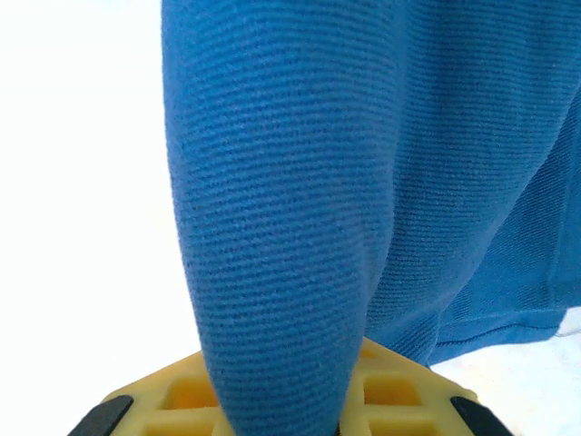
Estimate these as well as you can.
the point at 428,395 z distance from camera - 6cm.
farther one between the point at 169,313 and the point at 132,143 - The point at 169,313.
dist the point at 132,143 to the point at 418,371 - 13cm.
depth at the point at 9,161 - 13cm.
the point at 280,381 distance from lens - 5cm.
the point at 87,99 to the point at 418,371 depth separation - 6cm.
